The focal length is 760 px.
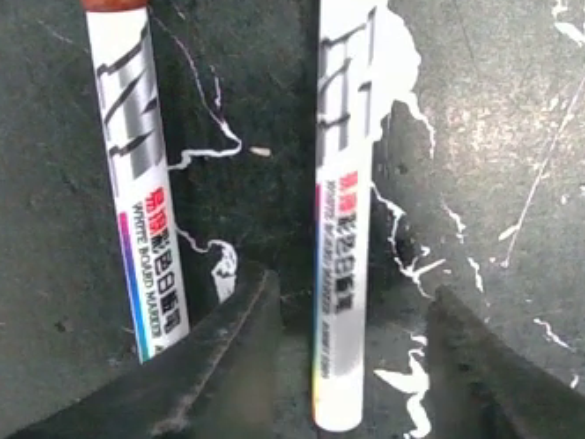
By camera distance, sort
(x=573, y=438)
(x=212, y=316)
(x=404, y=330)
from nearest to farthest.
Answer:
1. (x=573, y=438)
2. (x=212, y=316)
3. (x=404, y=330)

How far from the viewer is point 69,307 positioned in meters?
0.16

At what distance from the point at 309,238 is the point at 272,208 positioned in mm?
10

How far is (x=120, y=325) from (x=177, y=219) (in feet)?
0.09

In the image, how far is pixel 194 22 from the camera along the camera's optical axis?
13.8cm

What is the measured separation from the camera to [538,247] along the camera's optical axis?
6.20 inches

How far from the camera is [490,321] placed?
16.5 centimetres

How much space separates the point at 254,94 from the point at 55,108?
3.7cm

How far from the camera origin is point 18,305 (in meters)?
0.16

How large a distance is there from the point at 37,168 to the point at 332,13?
6.4 centimetres

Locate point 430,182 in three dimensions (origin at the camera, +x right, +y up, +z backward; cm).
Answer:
(2.8, 0.7, -15.1)

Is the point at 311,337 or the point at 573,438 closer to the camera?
the point at 573,438

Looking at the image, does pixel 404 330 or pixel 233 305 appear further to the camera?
pixel 404 330

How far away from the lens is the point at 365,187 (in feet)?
0.46

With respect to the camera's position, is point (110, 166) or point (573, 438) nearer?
point (573, 438)

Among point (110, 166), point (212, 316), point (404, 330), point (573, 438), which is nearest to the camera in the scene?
point (573, 438)

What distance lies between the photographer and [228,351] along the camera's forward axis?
0.10 m

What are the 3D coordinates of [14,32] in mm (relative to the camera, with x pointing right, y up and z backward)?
(-49, 33, -139)

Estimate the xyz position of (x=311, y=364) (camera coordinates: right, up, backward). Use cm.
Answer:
(0.4, -3.2, -16.9)

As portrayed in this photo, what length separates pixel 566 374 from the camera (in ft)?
0.56

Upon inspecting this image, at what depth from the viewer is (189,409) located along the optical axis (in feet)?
0.28

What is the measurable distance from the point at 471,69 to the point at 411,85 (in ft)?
0.04

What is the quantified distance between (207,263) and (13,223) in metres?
0.04
